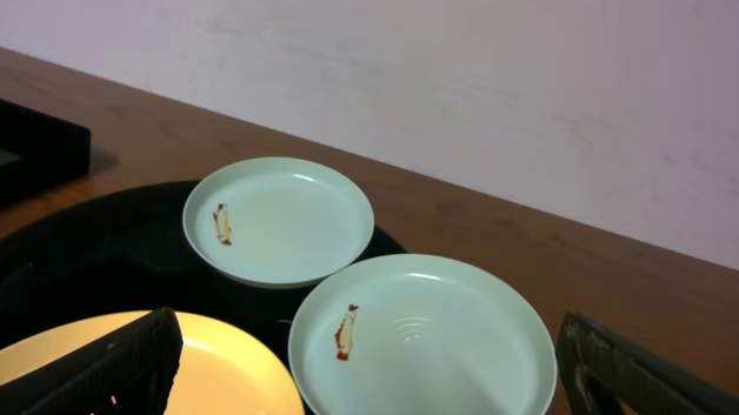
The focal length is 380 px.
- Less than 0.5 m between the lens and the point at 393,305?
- yes
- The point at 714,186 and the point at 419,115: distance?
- 0.375 m
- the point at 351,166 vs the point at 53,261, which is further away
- the point at 351,166
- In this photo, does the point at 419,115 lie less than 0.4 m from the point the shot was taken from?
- no
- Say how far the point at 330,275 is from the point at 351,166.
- 0.259 m
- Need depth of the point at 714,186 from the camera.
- 0.473 m
